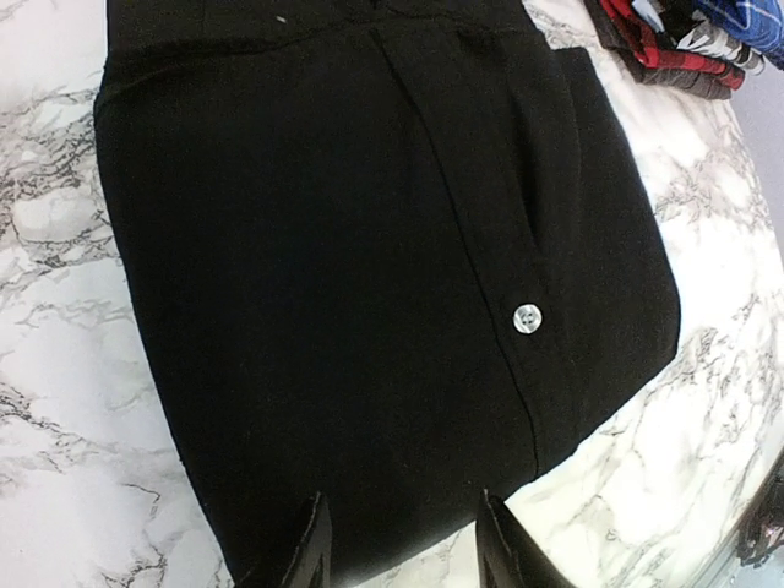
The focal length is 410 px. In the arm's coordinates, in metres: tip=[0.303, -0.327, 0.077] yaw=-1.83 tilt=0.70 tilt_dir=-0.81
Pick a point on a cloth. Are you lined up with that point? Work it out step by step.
Cloth: pixel (347, 186)
Where the gripper would land if it went straight down: (353, 476)
Error right in the image ≈ -0.001 m
Error up in the image ≈ 0.102 m
Image right, in the arm's axes = (cos(yaw), sin(yaw)) = (cos(-1.83), sin(-1.83)) = (-0.256, -0.967)
Image up, in the arm's axes = (-sin(yaw), cos(yaw)) = (0.967, -0.256)
Move = error right × image right + error up × image up = -0.001 × (-0.256, -0.967) + 0.102 × (0.967, -0.256) = (0.099, -0.025) m
Target = tip + move = (0.303, -0.327) + (0.099, -0.025) = (0.402, -0.352) m
Distance to move = √(0.099² + (-0.025)²) = 0.102 m
Lined up (within 0.02 m)? 0.102 ≥ 0.02, so no
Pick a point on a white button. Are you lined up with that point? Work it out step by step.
White button: pixel (527, 315)
Where the gripper would land if it went straight down: (353, 476)
Error right in the image ≈ 0.069 m
Error up in the image ≈ 0.057 m
Image right, in the arm's axes = (cos(yaw), sin(yaw)) = (cos(-1.83), sin(-1.83)) = (-0.256, -0.967)
Image up, in the arm's axes = (-sin(yaw), cos(yaw)) = (0.967, -0.256)
Move = error right × image right + error up × image up = 0.069 × (-0.256, -0.967) + 0.057 × (0.967, -0.256) = (0.037, -0.081) m
Target = tip + move = (0.303, -0.327) + (0.037, -0.081) = (0.340, -0.408) m
Distance to move = √(0.037² + (-0.081)²) = 0.089 m
Lined up (within 0.02 m)? 0.089 ≥ 0.02, so no
